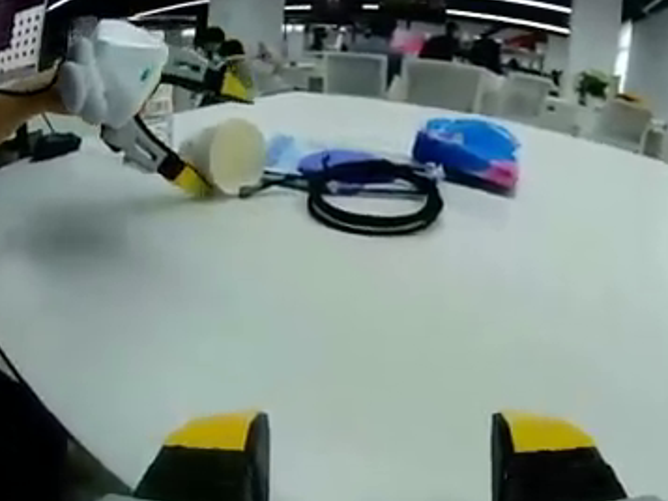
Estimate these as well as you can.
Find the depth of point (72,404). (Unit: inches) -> 6.0
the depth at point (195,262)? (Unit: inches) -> 10.9
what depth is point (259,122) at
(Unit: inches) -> 30.1
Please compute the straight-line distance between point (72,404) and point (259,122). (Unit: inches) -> 27.4
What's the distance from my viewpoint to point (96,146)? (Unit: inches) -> 23.4
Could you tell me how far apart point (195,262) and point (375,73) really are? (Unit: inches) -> 101.4
